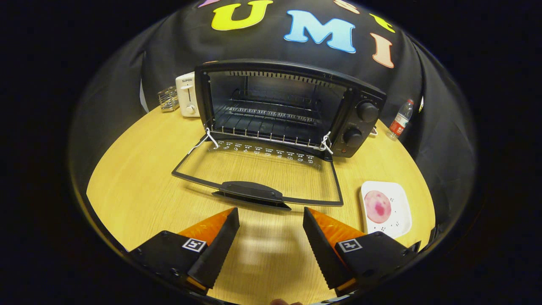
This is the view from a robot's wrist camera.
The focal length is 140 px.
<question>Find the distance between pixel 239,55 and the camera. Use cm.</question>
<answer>44.7 cm.</answer>
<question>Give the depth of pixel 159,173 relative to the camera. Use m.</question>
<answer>Close to 0.209 m.</answer>
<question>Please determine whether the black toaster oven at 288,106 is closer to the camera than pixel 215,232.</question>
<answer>no</answer>
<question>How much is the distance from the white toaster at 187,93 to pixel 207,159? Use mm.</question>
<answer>My estimate is 252 mm.</answer>
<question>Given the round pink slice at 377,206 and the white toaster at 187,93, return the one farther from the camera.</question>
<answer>The farther one is the white toaster.</answer>
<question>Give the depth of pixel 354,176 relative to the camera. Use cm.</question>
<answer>It's roughly 25.4 cm from the lens.</answer>
